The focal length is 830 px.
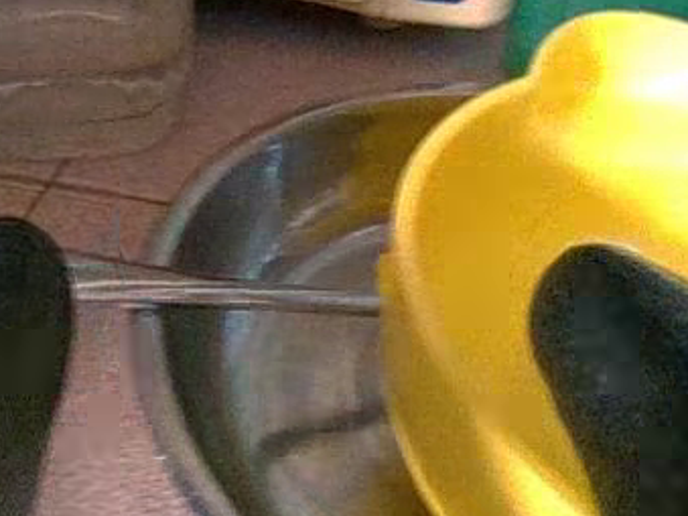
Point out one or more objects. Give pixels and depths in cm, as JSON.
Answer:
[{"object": "spoon", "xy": [108, 281], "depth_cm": 15.2}]

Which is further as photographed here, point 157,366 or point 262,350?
point 262,350

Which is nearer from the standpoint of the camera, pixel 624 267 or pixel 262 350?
pixel 624 267

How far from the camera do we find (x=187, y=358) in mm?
157

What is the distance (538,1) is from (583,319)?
0.19 m

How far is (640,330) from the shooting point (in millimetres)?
86

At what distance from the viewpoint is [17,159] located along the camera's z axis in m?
0.23

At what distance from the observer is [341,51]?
0.28 meters

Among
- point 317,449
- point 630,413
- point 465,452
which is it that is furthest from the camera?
point 317,449

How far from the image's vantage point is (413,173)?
13.5 centimetres

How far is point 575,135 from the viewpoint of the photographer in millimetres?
182

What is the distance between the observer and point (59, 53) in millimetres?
224

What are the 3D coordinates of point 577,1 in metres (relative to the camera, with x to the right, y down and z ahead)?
(0.071, -0.078, 0.256)

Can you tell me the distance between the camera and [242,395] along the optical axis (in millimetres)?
163

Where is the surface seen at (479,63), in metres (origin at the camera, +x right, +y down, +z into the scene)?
(0.046, -0.066, 0.282)

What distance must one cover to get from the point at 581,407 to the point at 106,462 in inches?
3.84

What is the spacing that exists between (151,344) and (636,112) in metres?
0.12
